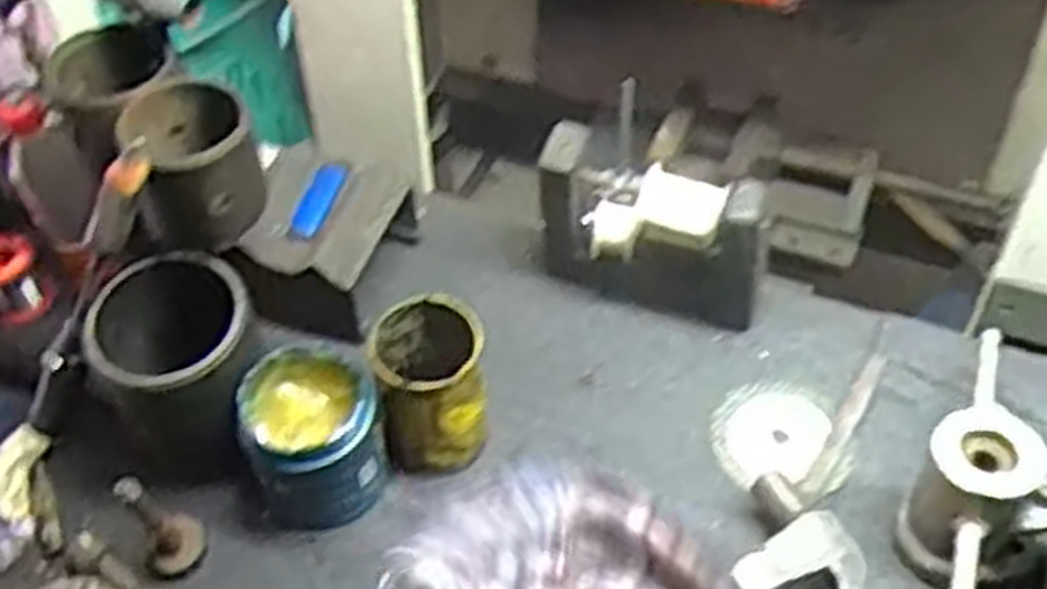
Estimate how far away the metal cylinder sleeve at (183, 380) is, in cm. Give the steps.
Edges: (173, 250), (171, 480)
Real size ~ 16.4 cm
Apparent size = sqrt((173 - 171)**2 + (480 - 250)**2) = 230 px
Focal length ~ 1160 px
Distance from the camera = focal length * real size / apparent size = 1160 * 16.4 / 230 = 82.7 cm
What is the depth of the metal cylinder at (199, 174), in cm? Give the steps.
Edges: (167, 82), (221, 250)
Real size ~ 12.2 cm
Apparent size = sqrt((221 - 167)**2 + (250 - 82)**2) = 176 px
Distance from the camera = focal length * real size / apparent size = 1160 * 12.2 / 176 = 80.4 cm
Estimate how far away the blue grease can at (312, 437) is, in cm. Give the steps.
Edges: (312, 345), (312, 529)
Real size ~ 12.8 cm
Apparent size = 529 - 345 = 184 px
Distance from the camera = focal length * real size / apparent size = 1160 * 12.8 / 184 = 80.7 cm
